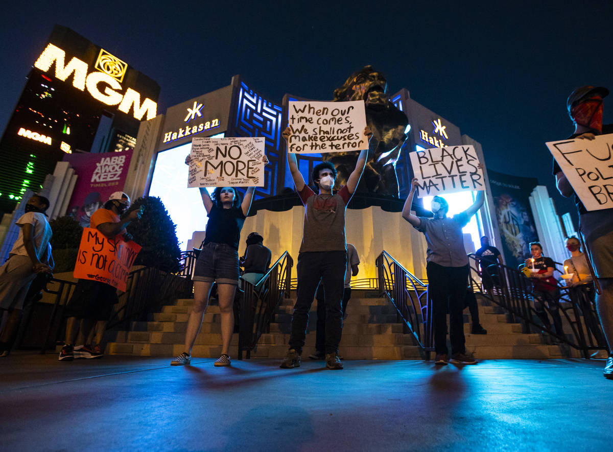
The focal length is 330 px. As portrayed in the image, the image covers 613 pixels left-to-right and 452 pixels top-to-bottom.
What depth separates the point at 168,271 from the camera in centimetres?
823

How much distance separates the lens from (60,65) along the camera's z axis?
34500mm

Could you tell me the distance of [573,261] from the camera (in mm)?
5375

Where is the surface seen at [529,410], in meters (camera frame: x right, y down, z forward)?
(0.72, 0.60, 1.07)

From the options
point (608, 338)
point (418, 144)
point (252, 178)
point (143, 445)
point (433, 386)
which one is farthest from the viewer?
point (418, 144)

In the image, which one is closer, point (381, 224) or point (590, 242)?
point (590, 242)

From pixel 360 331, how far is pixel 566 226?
2964cm

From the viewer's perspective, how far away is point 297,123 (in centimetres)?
376

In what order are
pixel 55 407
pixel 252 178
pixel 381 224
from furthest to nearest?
1. pixel 381 224
2. pixel 252 178
3. pixel 55 407

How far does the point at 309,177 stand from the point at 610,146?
1683 cm

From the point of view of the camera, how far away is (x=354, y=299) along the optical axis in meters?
6.17

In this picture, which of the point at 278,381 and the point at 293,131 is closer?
the point at 278,381

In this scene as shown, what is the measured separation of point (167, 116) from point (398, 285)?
21.4 metres

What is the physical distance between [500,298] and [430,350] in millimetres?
3046

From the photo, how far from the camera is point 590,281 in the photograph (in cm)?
484

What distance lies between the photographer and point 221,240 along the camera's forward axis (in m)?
3.11

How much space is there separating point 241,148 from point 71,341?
266cm

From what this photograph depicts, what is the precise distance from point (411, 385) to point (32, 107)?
46.3 m

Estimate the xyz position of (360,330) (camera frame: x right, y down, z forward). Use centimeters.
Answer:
(80, 154, 486)

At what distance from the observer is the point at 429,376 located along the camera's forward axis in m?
2.08

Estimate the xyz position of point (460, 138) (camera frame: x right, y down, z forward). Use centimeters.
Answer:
(1101, -625, 2367)

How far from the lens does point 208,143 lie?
12.8 feet

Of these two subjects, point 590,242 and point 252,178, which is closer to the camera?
point 590,242
